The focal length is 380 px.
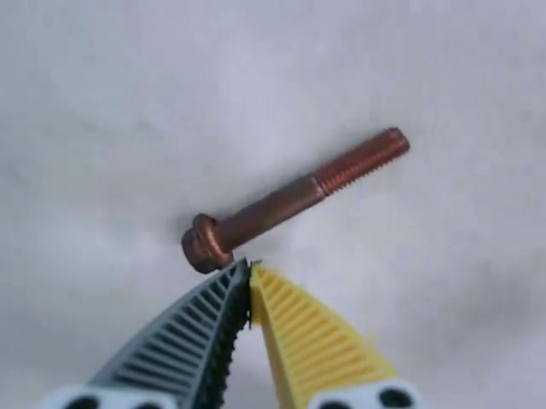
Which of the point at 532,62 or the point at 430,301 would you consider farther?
the point at 430,301

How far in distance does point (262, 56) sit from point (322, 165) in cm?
3.8

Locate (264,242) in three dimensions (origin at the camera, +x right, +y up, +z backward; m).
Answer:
(-0.003, -0.013, -0.136)

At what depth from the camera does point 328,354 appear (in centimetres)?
9.2

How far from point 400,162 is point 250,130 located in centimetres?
4.9

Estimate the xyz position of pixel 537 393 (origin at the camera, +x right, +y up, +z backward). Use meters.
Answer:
(0.111, -0.079, -0.161)

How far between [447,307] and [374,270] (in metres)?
0.033

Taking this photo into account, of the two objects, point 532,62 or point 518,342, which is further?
point 518,342

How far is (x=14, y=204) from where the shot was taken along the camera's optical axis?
13.1 centimetres

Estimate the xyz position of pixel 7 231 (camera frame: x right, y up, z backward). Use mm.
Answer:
(-94, -9, -135)

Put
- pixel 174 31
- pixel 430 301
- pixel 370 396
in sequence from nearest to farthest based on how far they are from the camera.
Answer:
pixel 370 396 → pixel 174 31 → pixel 430 301

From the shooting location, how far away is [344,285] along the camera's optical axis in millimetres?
143

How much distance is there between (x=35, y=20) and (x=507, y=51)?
0.441 feet

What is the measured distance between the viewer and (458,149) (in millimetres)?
121

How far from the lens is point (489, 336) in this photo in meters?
0.150

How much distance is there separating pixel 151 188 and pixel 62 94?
3.8 centimetres

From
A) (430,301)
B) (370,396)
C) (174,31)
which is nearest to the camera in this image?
(370,396)

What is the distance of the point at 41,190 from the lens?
130 millimetres

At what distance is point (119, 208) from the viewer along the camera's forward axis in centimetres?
13.2

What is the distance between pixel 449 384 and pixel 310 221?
0.311ft

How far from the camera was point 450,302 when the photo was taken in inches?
5.68

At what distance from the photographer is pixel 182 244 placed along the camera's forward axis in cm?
13.5
